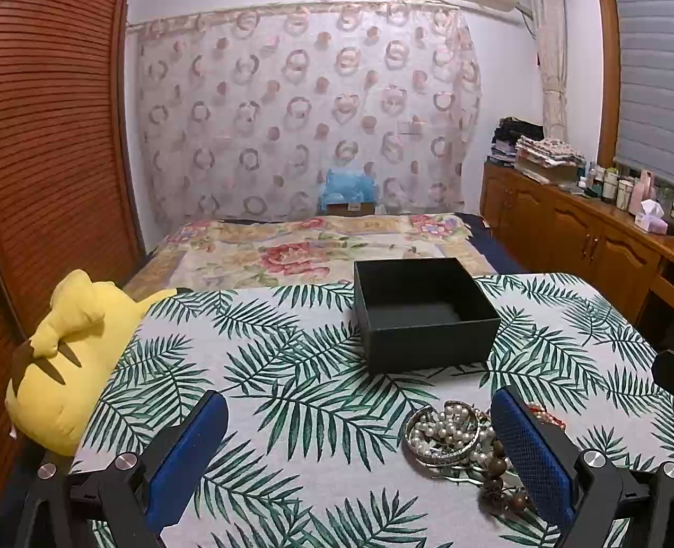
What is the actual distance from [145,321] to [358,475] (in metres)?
0.331

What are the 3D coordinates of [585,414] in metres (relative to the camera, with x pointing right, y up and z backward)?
(0.240, -0.132, -0.226)

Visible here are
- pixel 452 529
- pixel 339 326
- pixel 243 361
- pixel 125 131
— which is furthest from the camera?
pixel 125 131

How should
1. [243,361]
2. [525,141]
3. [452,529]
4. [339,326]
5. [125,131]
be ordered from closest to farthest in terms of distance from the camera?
[452,529] → [243,361] → [339,326] → [525,141] → [125,131]

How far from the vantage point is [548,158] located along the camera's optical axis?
1421mm

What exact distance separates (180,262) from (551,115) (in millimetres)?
2261

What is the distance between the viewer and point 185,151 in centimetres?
190.9

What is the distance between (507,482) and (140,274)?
3.929 ft

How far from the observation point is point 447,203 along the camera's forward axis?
219.1 cm

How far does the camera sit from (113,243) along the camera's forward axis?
102.7 centimetres

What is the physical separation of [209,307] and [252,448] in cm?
22.7

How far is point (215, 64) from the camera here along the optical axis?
5.506ft

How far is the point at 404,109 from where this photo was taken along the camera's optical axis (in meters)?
1.926

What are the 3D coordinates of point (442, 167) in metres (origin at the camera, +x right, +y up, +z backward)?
(0.712, 0.741, -2.088)

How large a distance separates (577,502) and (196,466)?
104 millimetres

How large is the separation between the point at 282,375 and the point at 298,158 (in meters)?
1.940

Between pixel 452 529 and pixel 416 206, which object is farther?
pixel 416 206

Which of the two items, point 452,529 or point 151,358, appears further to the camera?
point 151,358

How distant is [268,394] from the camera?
0.281 metres

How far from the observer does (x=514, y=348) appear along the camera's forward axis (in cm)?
31.8

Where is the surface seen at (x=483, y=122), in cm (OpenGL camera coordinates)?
(101.6, 109.9, -198.0)

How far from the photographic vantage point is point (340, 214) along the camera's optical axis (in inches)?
76.26

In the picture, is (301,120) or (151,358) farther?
(301,120)
